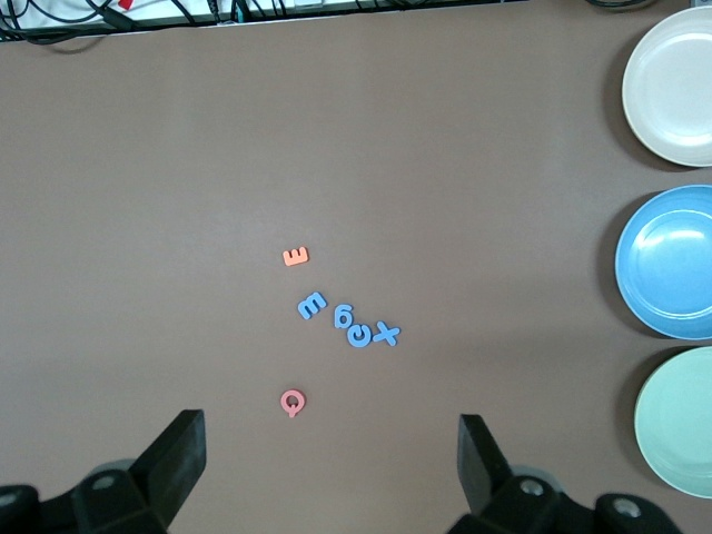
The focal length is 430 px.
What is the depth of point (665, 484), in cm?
58.0
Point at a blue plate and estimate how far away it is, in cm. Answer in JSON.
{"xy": [663, 255], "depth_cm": 56.7}
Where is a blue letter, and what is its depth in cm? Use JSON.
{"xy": [309, 306], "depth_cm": 59.7}
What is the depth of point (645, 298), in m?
0.568
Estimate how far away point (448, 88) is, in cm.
58.2
